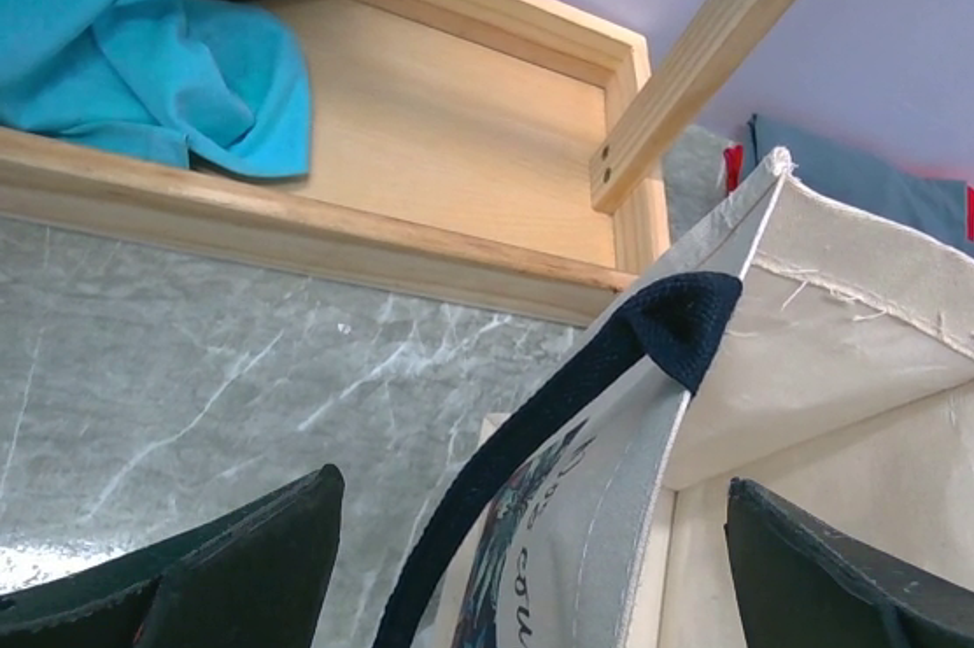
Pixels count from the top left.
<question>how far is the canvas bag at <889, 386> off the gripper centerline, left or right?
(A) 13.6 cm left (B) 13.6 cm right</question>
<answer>(B)</answer>
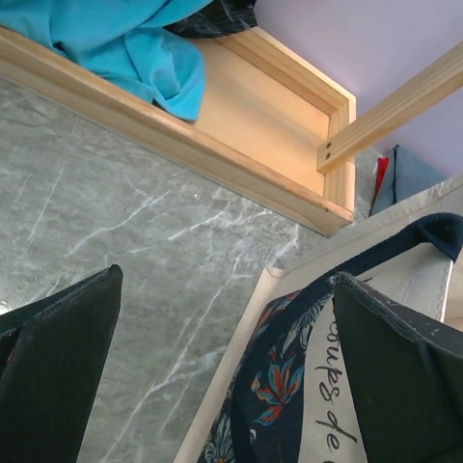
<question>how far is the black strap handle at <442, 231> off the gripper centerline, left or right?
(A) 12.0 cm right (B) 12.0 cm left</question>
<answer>(A)</answer>
